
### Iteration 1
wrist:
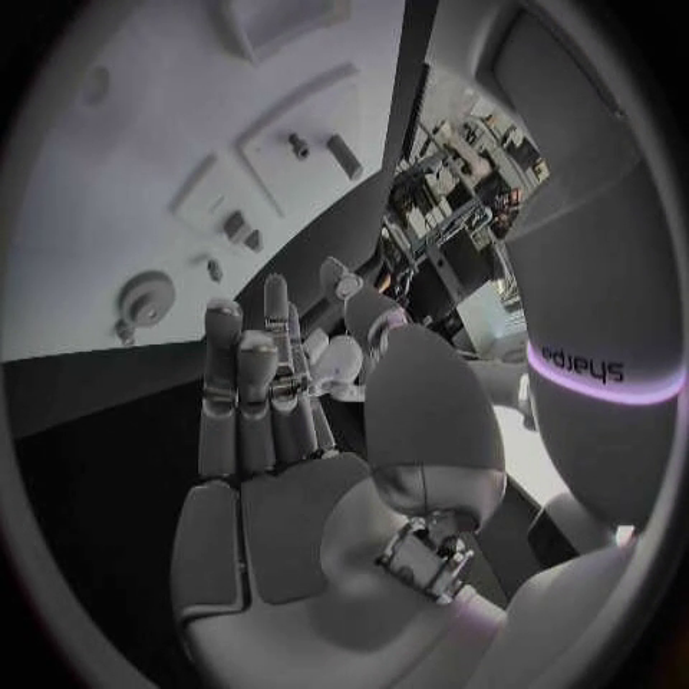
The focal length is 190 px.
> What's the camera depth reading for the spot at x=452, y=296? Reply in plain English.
It's 1.063 m away.
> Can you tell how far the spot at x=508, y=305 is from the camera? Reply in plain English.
That's 2.889 m.
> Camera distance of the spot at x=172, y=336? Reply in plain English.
0.220 m, roughly.

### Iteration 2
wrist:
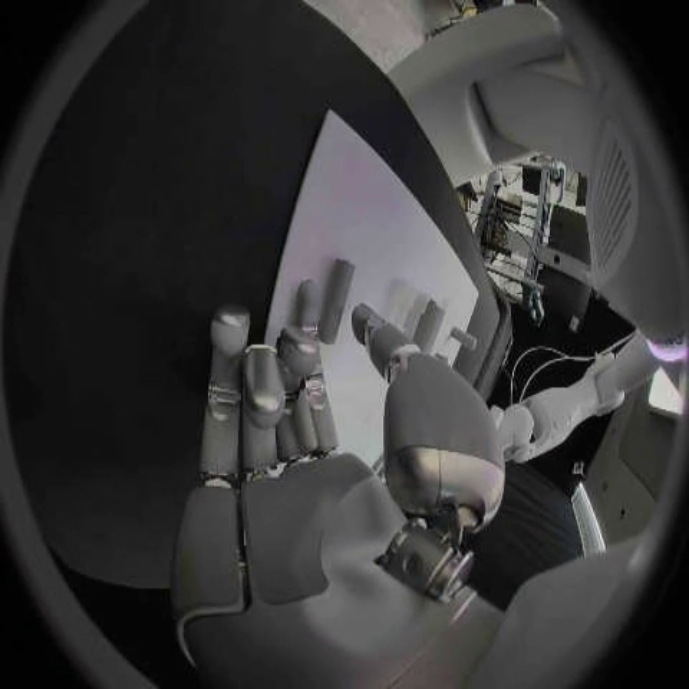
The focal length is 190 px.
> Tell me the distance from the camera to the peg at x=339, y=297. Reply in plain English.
0.134 m or so.
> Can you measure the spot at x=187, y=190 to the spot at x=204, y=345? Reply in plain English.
Close to 0.079 m.
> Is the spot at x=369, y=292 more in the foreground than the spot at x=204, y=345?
no

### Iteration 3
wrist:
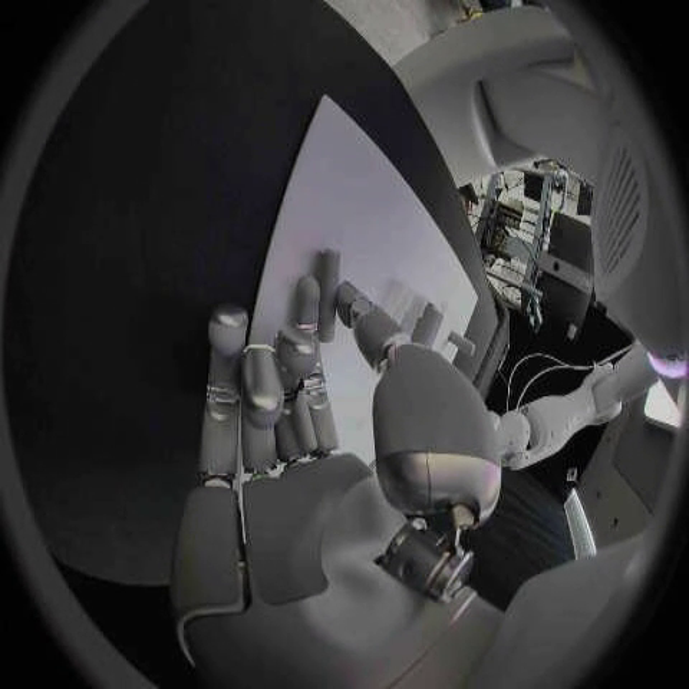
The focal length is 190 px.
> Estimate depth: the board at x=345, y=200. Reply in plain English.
Somewhere near 0.116 m.
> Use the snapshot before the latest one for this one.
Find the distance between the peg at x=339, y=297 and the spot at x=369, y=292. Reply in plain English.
That's roughly 0.041 m.
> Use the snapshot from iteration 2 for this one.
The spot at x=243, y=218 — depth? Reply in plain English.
Around 0.099 m.
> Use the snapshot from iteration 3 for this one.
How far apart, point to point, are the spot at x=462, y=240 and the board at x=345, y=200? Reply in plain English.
About 0.204 m, straight-line.
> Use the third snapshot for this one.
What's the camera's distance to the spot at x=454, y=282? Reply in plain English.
About 0.235 m from the camera.
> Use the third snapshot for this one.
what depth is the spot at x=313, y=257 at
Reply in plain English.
It's about 0.121 m away.
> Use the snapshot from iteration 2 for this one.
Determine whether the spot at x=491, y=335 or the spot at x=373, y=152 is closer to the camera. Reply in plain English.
Should be the spot at x=373, y=152.
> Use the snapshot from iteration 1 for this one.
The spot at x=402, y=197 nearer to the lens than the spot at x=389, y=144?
no
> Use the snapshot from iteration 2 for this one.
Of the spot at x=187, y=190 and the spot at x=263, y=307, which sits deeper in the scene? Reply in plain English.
My answer is the spot at x=263, y=307.
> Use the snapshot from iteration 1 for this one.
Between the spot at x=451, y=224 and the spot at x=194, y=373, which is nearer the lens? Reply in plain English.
The spot at x=194, y=373 is closest.
